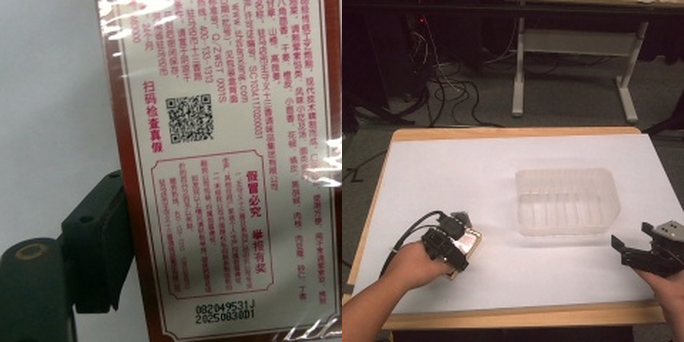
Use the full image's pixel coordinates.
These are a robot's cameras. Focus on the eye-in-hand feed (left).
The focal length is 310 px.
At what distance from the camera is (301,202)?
7.1 cm

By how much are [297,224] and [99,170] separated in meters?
0.070

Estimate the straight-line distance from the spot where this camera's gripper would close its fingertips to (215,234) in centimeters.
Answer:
4.0

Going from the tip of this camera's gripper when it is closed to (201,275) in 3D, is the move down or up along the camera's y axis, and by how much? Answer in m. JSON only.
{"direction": "down", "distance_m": 0.018}

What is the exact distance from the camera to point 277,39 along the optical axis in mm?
65

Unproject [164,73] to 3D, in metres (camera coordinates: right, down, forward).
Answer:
(-0.001, -0.022, 0.069)

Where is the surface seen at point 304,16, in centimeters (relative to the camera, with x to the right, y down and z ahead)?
(2.9, -3.4, 6.4)

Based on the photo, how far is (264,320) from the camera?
0.249 feet

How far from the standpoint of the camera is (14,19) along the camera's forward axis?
0.106m

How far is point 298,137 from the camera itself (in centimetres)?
6.8

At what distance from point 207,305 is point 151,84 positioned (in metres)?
0.055

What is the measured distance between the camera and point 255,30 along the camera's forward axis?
0.066m

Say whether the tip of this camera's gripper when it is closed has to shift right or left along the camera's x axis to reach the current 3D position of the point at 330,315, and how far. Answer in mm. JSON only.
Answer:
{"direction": "right", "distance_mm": 17}

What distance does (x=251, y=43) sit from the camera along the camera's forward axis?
0.066 meters

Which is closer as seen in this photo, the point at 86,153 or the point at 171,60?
the point at 171,60

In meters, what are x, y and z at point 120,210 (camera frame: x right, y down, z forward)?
(-0.011, 0.009, 0.074)

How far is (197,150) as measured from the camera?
0.234 feet

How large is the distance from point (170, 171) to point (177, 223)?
0.013 metres

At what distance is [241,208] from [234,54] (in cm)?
3.5

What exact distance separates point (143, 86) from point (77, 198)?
0.059 m

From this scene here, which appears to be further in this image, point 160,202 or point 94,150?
point 94,150

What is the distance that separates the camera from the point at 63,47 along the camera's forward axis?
0.346 ft

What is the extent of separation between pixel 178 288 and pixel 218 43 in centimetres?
5.9

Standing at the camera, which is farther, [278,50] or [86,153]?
[86,153]

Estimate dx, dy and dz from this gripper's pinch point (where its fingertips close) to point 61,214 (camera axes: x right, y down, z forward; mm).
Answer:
(-62, 8, 5)
